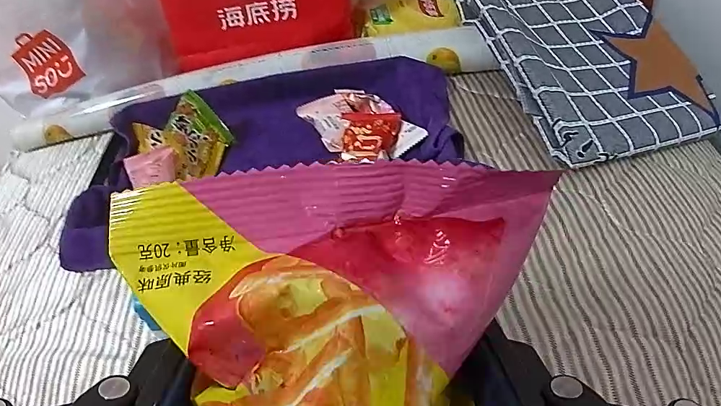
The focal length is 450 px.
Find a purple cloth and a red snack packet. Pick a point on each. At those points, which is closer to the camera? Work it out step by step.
Purple cloth: pixel (256, 110), depth ≈ 48.3 cm
Red snack packet: pixel (372, 132), depth ≈ 38.5 cm
Comparison: 38.5 < 48.3
Closer: red snack packet
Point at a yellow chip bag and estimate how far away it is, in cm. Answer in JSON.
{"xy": [324, 311], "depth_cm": 7.6}
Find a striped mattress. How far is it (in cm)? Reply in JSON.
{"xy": [657, 285], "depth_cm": 26.3}
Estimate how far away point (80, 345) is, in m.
0.291
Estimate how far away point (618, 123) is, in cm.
36.4
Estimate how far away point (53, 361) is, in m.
0.277
